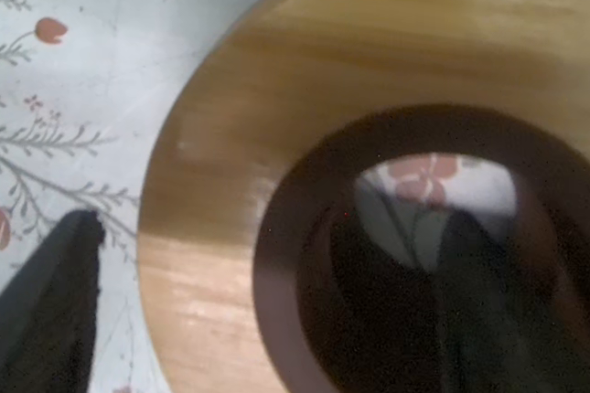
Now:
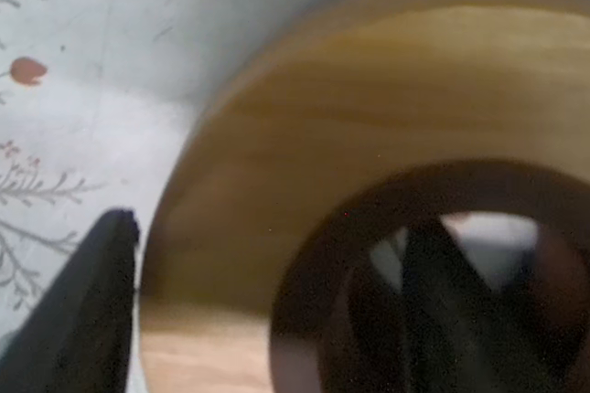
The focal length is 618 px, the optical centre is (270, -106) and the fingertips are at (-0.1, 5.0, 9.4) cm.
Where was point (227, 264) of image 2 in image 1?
[218, 193]
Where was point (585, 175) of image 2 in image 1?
[550, 126]
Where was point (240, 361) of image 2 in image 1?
[226, 281]
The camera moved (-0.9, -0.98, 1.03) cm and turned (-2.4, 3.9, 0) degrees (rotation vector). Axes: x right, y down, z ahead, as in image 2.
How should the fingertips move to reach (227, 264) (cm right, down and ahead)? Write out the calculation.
Same point in image 1: (218, 193)
Lens distortion: small
With the camera's turn undone = (218, 193) rotated by (2.4, -3.9, 0) degrees = (177, 164)
Shift in y = 164 - 264 = -100 px
Pixels from centre = 164 - (-106) = 270 px
Depth = (focal length * move down - pixels from centre * move ahead) / shift = (618 * (-0.98) - 270 * 1.03) / (-100) = (-605.64 - 278.1) / (-100) = -883.74 / (-100) = 8.8 cm
Right of the camera ~ -0.6 cm
Down from the camera ~ 5.0 cm
From the fingertips = (right, down, depth) - fingertips = (-0.6, 5.0, 8.8) - (-0.1, 5.0, 9.4) = (-0.5, 0.0, -0.6) cm
Is that point where the fingertips would close? yes
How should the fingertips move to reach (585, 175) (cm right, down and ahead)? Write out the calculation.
Same point in image 1: (550, 126)
Lens distortion: small
With the camera's turn undone = (550, 126) rotated by (2.4, -3.9, 0) degrees = (497, 91)
Shift in x = 497 - 585 = -88 px
Pixels from centre = 497 - 270 = 227 px
Depth = (focal length * move right - pixels from centre * move ahead) / shift = (618 * (-0.9) - 227 * 1.03) / (-88) = (-556.2 - 233.81) / (-88) = -790.01 / (-88) = 9.0 cm
Right of the camera ~ 4.6 cm
Down from the camera ~ 3.8 cm
From the fingertips = (right, down, depth) - fingertips = (4.6, 3.8, 9.0) - (-0.1, 5.0, 9.4) = (4.7, -1.2, -0.4) cm
Is that point where the fingertips would close? maybe
